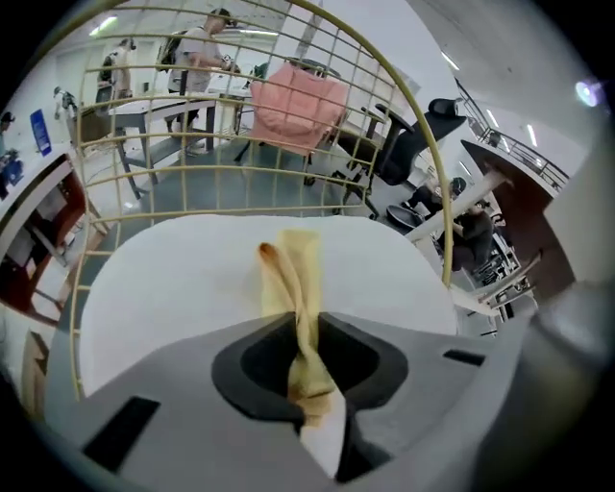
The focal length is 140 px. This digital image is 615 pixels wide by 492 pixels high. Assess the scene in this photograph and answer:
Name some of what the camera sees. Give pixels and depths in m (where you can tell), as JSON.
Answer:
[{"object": "yellow cloth", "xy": [293, 274], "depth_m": 0.110}, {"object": "pink garment", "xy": [297, 106]}]

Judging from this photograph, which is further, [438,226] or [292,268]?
[438,226]

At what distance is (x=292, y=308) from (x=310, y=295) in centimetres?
1.7

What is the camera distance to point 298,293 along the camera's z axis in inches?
4.11

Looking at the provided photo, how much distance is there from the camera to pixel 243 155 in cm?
109.1

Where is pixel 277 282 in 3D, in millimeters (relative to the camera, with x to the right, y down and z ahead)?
(-22, 32, 109)

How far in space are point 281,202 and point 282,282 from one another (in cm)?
90.0

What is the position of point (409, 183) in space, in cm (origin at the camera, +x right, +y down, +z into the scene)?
(261.9, -147.8, 304.1)

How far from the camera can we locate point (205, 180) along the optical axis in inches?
31.73

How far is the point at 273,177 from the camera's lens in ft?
3.567

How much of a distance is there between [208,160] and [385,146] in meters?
1.252

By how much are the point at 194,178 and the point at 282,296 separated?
109.9 cm

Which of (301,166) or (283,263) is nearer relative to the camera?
(283,263)

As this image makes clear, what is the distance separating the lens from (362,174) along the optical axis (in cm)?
105.8

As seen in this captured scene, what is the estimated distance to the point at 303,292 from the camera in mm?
107

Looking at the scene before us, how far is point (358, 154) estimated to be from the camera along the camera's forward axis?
2.604ft

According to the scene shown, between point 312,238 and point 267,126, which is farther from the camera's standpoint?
point 267,126

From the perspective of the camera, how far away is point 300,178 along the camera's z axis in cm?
121.0
